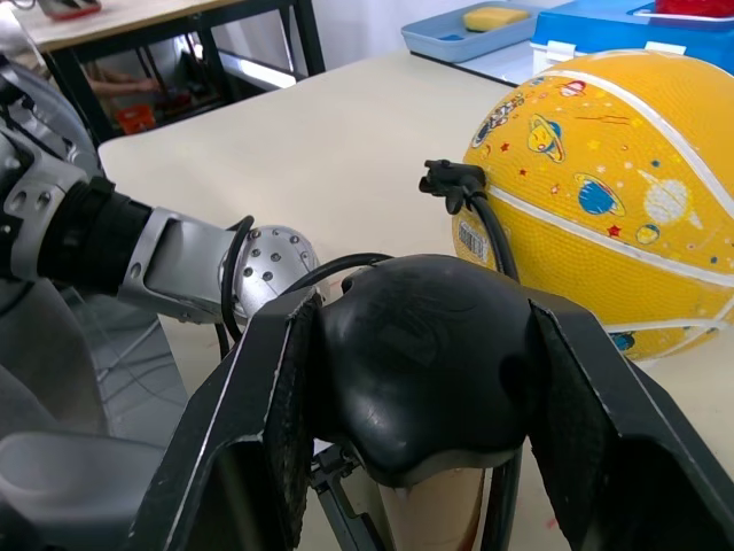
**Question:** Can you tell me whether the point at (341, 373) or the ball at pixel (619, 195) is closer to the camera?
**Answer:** point at (341, 373)

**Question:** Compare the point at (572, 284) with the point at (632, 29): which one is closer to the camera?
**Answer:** point at (572, 284)

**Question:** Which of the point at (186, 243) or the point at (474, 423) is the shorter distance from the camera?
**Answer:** point at (474, 423)

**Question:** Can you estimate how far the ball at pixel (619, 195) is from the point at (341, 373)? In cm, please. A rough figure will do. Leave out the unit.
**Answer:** 17

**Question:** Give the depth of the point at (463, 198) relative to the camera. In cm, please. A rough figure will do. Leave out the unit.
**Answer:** 21

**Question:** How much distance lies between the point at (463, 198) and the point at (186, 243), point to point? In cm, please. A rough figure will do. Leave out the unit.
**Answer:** 16

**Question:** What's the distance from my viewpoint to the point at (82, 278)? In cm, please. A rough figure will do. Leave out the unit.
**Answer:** 24

